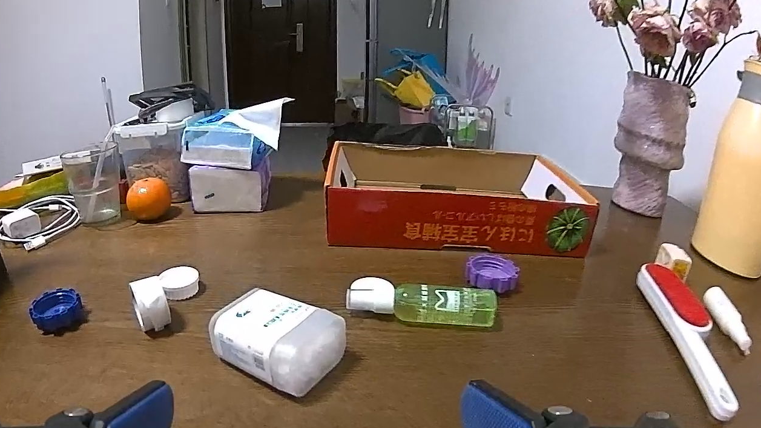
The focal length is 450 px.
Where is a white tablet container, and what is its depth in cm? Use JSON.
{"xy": [278, 340], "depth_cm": 30.9}
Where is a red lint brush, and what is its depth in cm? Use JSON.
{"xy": [685, 329], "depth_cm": 33.1}
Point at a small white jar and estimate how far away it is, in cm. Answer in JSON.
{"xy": [150, 302], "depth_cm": 36.3}
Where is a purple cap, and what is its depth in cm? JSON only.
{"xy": [493, 271], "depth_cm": 43.6}
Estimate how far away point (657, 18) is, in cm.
40.1
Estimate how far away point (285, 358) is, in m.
0.304
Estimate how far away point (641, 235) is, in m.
0.573
